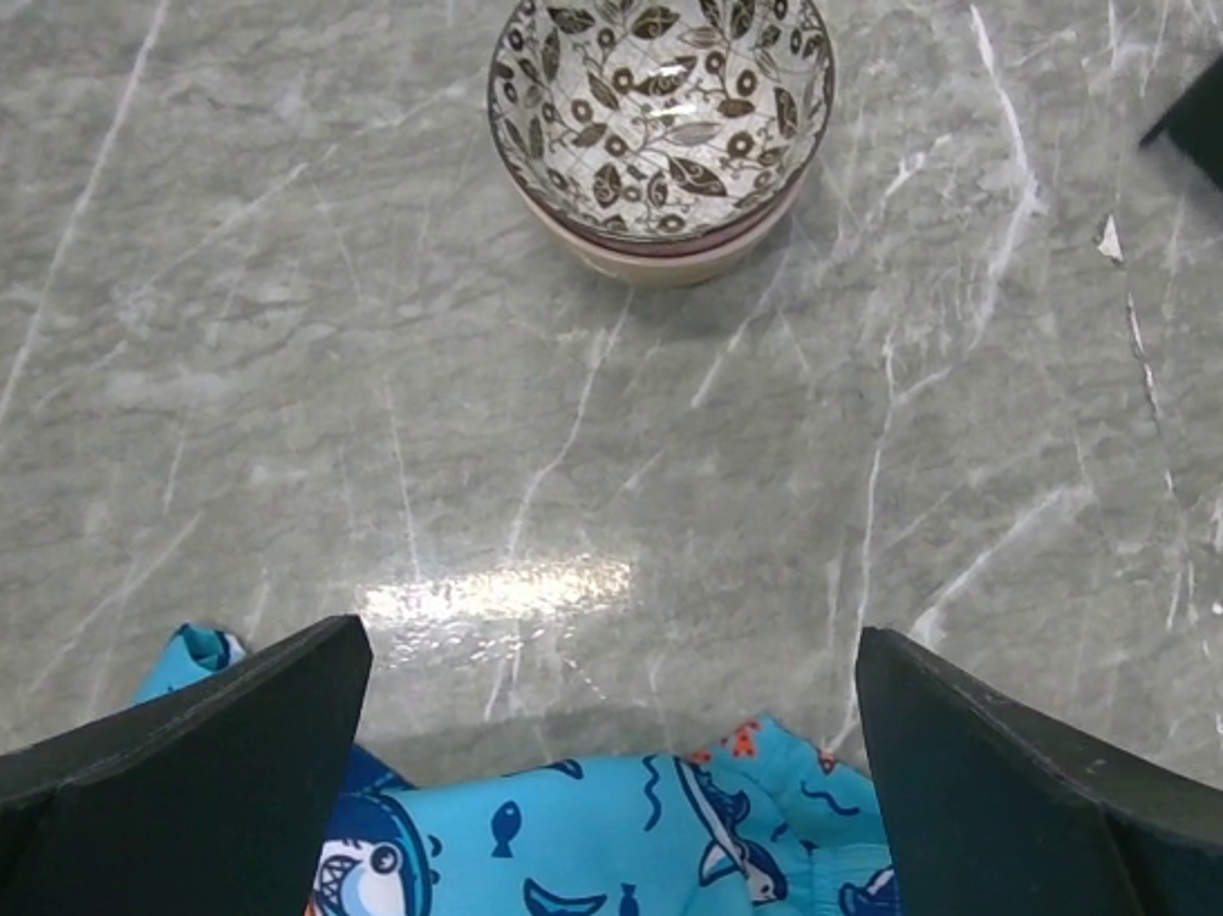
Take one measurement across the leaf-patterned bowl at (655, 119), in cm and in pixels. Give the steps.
Actual size: about 11.3 cm
Edges: (491, 125), (825, 125)
Apparent size = 825 - 491 = 334 px
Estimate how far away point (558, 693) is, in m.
0.34
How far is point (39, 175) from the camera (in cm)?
37.0
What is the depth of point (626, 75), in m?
0.34
